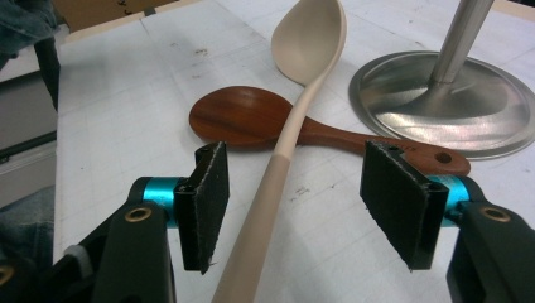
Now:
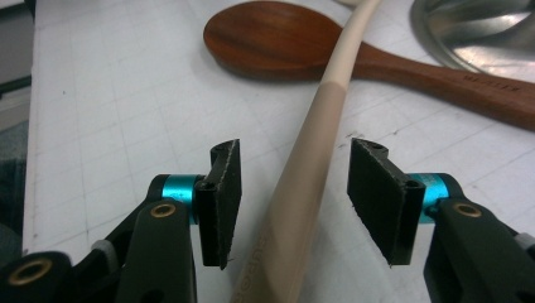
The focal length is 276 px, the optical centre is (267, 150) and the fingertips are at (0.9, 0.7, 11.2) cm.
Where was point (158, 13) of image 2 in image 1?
[155, 97]
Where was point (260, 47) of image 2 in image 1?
[232, 124]
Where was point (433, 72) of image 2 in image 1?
[357, 138]
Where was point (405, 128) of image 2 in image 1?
[340, 182]
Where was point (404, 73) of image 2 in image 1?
[337, 140]
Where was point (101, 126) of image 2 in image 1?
[111, 194]
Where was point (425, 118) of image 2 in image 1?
[355, 173]
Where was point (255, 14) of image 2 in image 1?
[229, 97]
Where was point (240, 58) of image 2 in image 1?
[216, 135]
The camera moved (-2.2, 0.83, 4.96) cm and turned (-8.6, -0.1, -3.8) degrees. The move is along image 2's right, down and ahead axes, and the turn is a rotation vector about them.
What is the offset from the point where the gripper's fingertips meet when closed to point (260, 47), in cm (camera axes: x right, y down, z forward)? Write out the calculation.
In image 1: (232, 124)
Lens distortion: small
Corrected for the turn = (232, 124) rotated by (8.6, 0.1, 3.8) degrees = (235, 79)
Parallax in y = 79 - 47 = 32 px
Pixels from centre = 79 - 150 = -71 px
Depth = (focal length * move down - pixels from centre * move ahead) / parallax = (276 * 0.83 - (-71) * 4.96) / 32 = (229.08 - (-352.16)) / 32 = 581.24 / 32 = 18.2 cm
Right of the camera = (x - centre x) * depth / focal length = (260 - 267) * 18.2 / 276 = -0.5 cm
Down from the camera = (y - centre y) * depth / focal length = (47 - 150) * 18.2 / 276 = -6.8 cm
Offset = (right, down, depth) - fingertips = (-0.5, -6.8, 18.2) - (0.9, 0.7, 11.2) = (-1.4, -7.5, 7.0) cm
Between the fingers? no
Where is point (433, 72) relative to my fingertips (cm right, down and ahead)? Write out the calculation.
In image 1: (357, 138)
Lens distortion: small
Corrected for the turn = (357, 138) rotated by (8.6, 0.1, 3.8) degrees = (361, 102)
Parallax in x = 361 - 433 = -72 px
Pixels from centre = 361 - 267 = 94 px
Depth = (focal length * move right - pixels from centre * move ahead) / parallax = (276 * (-2.2) - 94 * 4.96) / (-72) = (-607.2 - 466.24) / (-72) = -1073.44 / (-72) = 14.9 cm
Right of the camera = (x - centre x) * depth / focal length = (433 - 267) * 14.9 / 276 = 9.0 cm
Down from the camera = (y - centre y) * depth / focal length = (72 - 150) * 14.9 / 276 = -4.2 cm
Offset = (right, down, depth) - fingertips = (9.0, -4.2, 14.9) - (0.9, 0.7, 11.2) = (8.1, -4.9, 3.7) cm
Between the fingers? no
